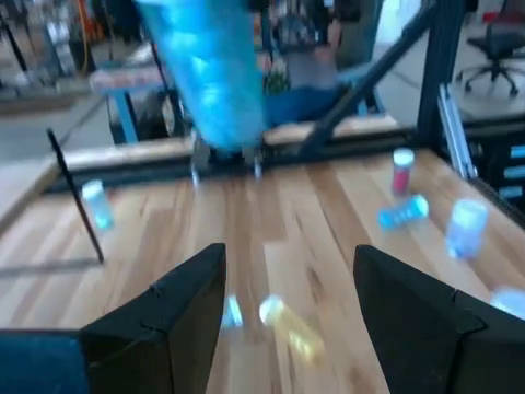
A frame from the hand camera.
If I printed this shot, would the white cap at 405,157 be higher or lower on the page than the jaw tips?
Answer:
higher
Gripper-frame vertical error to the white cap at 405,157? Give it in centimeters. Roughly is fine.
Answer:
6 cm down
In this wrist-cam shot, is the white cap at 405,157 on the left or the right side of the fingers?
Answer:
right
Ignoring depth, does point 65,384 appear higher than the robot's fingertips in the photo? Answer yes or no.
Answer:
no
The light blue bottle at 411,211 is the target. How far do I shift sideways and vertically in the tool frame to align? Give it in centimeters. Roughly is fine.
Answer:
18 cm right, then 12 cm down
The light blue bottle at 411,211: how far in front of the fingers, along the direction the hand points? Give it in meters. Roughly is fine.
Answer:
0.33 m
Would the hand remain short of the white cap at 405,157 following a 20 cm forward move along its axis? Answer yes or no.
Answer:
yes
